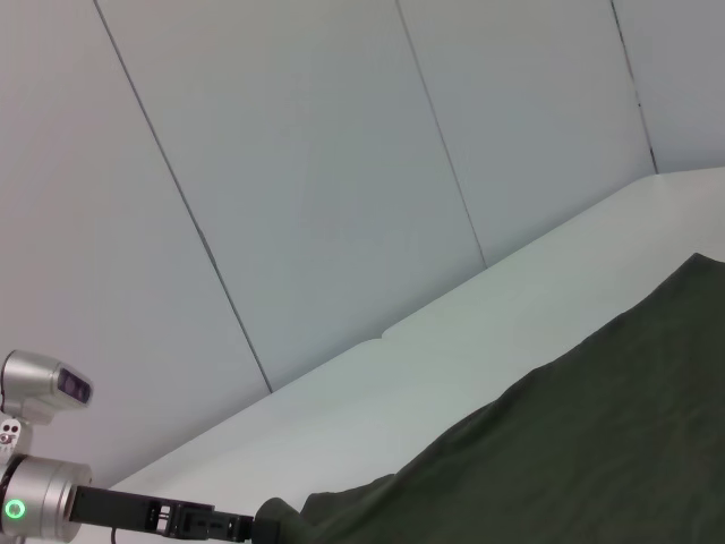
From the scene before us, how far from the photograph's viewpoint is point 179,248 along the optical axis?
840 mm

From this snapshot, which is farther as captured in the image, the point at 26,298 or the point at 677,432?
the point at 26,298

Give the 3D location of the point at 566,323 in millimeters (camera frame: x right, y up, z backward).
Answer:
(212, -51, -736)

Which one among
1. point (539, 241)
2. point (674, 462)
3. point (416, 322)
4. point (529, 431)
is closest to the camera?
point (674, 462)

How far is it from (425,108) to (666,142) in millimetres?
450

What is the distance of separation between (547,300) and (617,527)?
0.42 metres

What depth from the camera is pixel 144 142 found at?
0.81m

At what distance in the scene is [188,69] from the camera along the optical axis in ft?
2.72

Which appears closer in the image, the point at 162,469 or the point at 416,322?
the point at 162,469

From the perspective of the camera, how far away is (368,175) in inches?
37.77

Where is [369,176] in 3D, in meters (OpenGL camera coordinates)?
(0.001, 0.140, -0.961)

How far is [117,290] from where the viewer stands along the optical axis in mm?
809

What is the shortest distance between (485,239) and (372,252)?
20.4 cm

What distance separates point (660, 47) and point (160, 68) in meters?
0.77

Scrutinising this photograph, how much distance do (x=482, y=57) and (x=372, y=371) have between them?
518mm

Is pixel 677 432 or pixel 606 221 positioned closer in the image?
pixel 677 432

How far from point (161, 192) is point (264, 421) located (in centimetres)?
29.9

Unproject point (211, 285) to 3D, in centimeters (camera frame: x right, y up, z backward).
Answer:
(-19.8, -1.2, -86.2)

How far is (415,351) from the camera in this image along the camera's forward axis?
2.717ft

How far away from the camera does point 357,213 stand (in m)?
0.96

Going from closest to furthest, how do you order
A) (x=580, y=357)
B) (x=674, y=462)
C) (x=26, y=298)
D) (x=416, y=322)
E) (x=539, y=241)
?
(x=674, y=462)
(x=580, y=357)
(x=26, y=298)
(x=416, y=322)
(x=539, y=241)

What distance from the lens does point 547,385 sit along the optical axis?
0.62 metres

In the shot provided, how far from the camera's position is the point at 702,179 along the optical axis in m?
1.04
